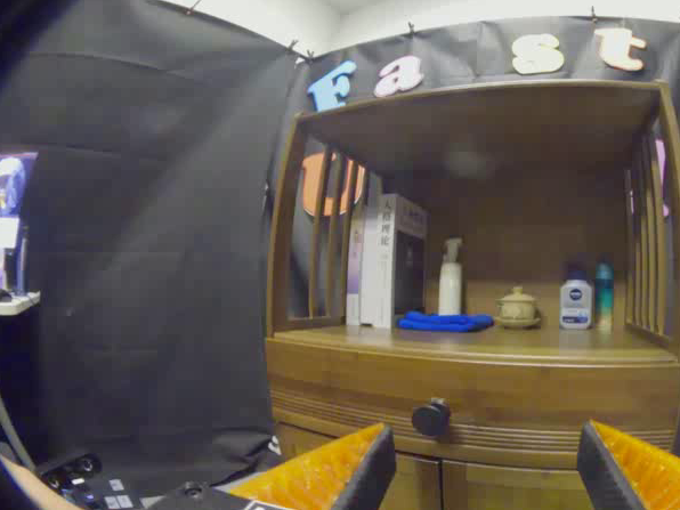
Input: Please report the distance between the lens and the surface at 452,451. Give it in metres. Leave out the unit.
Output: 0.354
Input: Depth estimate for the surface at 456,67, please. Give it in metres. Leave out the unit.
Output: 1.128
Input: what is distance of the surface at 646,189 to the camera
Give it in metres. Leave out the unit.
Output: 0.382
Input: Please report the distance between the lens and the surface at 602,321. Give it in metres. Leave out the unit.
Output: 0.536
